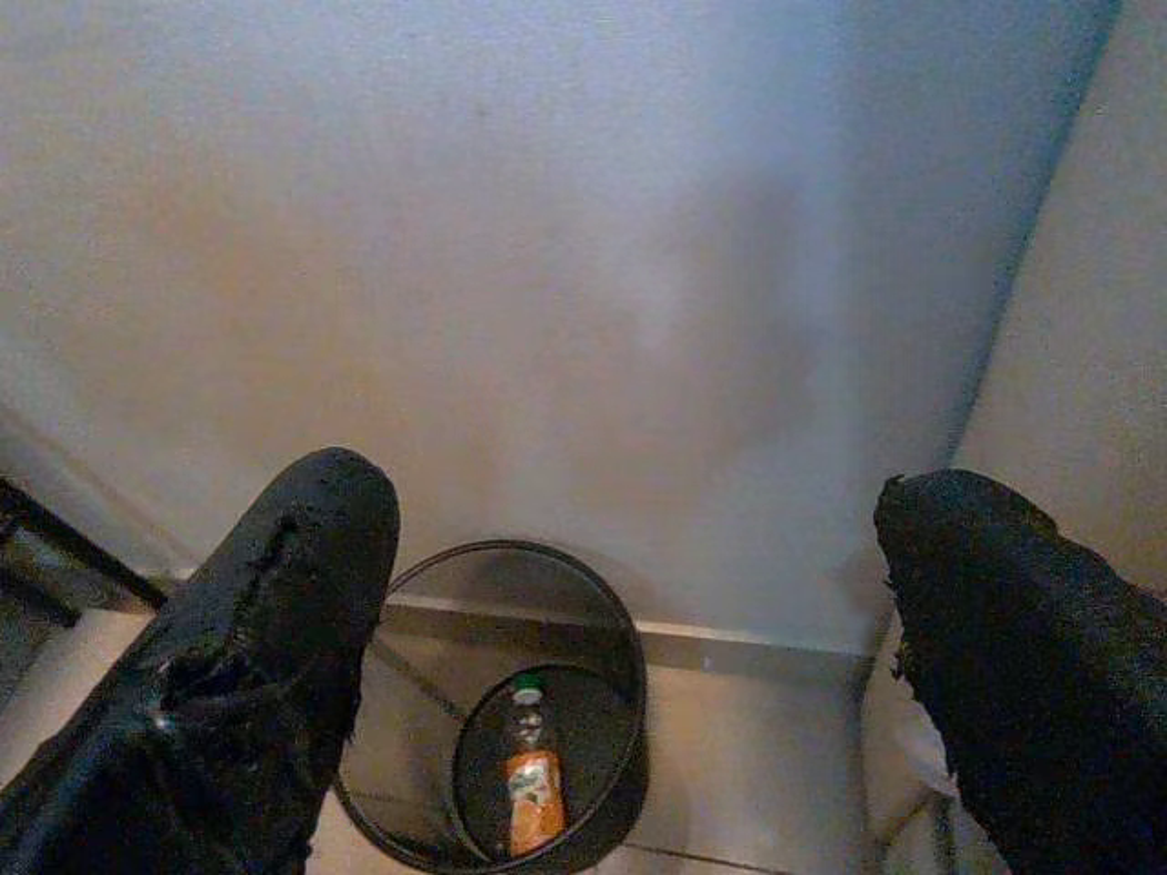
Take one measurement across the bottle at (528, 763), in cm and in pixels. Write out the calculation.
Physical span ≈ 5.5 cm
Edges: (505, 765), (558, 762)
Span in the image = √((558 − 505)² + (765 − 762)²) = 53 px
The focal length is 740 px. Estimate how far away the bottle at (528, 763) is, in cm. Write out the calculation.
Distance = focal length × physical span ÷ span in the image = 740 × 5.5 ÷ 53 = 76.8 cm
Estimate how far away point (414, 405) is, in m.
0.509
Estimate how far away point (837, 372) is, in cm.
41.0
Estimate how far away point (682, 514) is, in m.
0.560
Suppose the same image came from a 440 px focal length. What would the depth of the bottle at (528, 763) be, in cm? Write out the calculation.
Distance = focal length × physical span ÷ span in the image = 440 × 5.5 ÷ 53 = 45.7 cm
